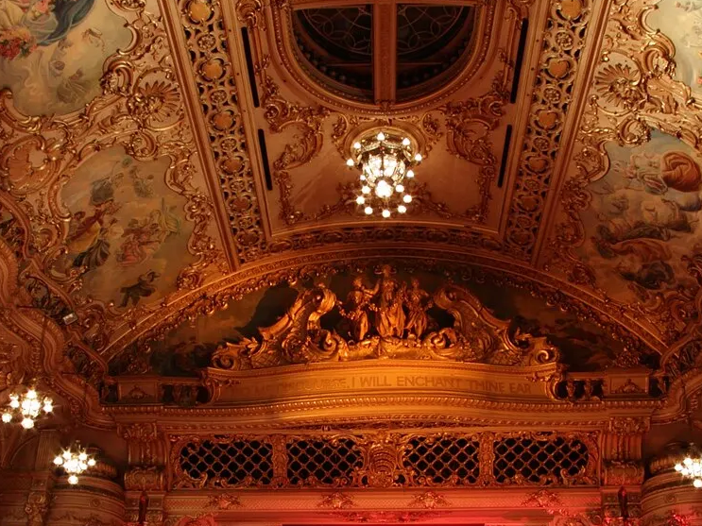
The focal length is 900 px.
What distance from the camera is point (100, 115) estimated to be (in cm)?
1636

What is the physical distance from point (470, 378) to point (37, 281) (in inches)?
379

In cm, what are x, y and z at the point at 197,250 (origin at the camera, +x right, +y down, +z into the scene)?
(-338, -20, 2058)

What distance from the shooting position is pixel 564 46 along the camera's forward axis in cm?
1587

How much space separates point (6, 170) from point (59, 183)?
111 centimetres

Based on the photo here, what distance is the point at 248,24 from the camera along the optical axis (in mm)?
16007

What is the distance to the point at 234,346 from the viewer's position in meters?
21.8

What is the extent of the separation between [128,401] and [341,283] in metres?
5.88

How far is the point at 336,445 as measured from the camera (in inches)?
828

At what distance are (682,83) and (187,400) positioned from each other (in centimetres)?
1305

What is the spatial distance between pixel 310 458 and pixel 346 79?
8.73 meters

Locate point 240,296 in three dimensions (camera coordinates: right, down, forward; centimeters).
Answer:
(-265, 88, 2218)

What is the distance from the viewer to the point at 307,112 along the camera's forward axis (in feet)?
59.1

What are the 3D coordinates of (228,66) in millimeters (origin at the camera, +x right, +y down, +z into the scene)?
(-2121, -3376, 16534)

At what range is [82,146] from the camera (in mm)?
16605

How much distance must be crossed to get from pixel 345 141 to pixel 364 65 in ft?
5.65

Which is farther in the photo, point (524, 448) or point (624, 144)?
point (524, 448)

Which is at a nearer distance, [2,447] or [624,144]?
[624,144]

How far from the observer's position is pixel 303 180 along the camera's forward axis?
19877mm

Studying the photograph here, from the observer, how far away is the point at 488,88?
1711 cm
